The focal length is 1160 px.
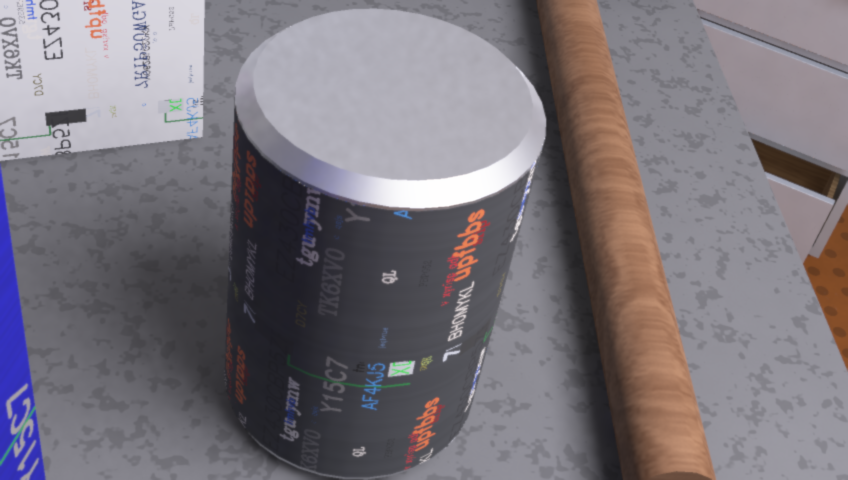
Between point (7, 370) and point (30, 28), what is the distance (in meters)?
0.196

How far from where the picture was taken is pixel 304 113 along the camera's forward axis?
10.28 inches

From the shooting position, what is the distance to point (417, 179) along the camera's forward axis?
0.250m

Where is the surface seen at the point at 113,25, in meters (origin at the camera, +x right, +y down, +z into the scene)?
(-0.100, -0.069, 0.373)

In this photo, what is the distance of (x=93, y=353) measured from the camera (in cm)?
34.3

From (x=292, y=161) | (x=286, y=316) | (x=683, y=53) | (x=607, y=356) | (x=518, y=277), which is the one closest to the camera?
(x=292, y=161)

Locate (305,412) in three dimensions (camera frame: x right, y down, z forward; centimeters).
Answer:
(-3.1, 4.5, 30.2)

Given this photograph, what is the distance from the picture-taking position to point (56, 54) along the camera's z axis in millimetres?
374

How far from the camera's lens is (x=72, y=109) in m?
0.390

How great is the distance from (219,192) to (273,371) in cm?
11.8

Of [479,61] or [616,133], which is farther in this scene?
[616,133]

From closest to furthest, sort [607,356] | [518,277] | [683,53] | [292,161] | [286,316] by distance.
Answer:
[292,161]
[286,316]
[607,356]
[518,277]
[683,53]

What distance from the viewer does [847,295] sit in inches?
70.38

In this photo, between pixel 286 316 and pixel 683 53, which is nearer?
pixel 286 316

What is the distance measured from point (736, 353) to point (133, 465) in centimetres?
19.3

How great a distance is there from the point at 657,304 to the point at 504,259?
88mm

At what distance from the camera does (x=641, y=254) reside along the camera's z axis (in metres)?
0.370

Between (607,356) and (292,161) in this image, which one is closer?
(292,161)

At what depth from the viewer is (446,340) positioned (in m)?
0.288

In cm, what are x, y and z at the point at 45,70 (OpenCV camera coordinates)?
(-12.2, -5.5, 37.6)

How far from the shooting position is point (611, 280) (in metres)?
0.364

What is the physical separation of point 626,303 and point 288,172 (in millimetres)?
142

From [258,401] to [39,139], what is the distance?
142 mm
